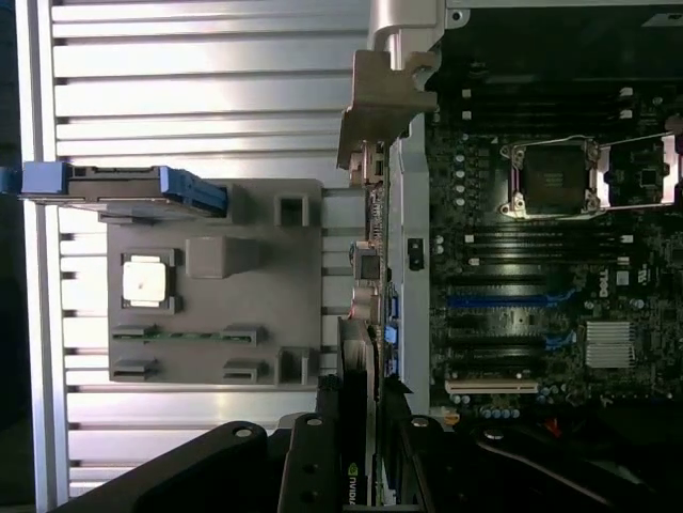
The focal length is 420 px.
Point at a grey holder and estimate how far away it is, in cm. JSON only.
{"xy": [229, 257], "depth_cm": 29.4}
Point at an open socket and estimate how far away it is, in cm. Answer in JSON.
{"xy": [555, 176], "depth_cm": 39.9}
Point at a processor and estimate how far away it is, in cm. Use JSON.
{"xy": [147, 280], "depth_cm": 41.1}
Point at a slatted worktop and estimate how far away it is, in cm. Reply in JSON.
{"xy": [191, 96], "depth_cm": 42.8}
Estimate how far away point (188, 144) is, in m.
0.430
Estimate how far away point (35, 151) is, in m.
0.432
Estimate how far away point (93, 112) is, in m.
0.432
